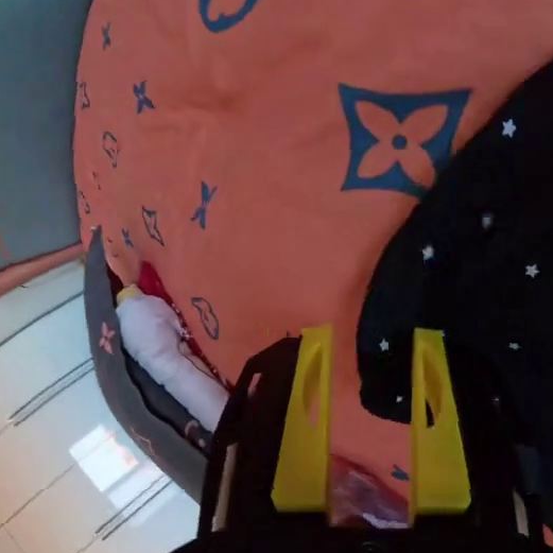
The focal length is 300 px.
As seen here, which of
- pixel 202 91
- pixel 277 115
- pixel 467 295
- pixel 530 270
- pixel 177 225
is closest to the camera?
pixel 530 270

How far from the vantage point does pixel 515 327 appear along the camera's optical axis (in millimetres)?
85

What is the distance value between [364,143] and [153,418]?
0.43 metres

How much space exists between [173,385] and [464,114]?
0.45 meters

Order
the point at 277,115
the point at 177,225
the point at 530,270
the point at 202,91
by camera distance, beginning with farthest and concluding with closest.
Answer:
the point at 177,225, the point at 202,91, the point at 277,115, the point at 530,270

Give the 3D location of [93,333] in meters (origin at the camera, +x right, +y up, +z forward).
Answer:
(-0.293, -0.076, 0.434)

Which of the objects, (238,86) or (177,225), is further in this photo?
(177,225)

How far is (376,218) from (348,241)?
0.071ft

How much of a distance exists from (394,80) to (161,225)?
0.32 m

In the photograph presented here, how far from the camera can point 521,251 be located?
7.9cm

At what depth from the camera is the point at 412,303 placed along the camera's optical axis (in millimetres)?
118

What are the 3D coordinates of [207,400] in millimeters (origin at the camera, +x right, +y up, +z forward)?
(-109, -176, 418)

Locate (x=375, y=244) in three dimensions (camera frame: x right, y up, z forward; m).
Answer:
(0.047, 0.017, 0.141)

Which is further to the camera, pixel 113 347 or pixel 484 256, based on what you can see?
pixel 113 347

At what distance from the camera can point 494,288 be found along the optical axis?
0.09 m

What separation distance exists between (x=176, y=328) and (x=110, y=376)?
13.1 centimetres

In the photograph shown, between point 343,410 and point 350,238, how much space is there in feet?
0.49

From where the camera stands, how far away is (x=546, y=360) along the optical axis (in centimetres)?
7.6

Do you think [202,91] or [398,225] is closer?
[398,225]

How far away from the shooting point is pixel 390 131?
0.372 feet

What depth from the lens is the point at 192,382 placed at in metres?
0.42

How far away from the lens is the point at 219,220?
0.806 feet

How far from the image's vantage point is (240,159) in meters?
0.20
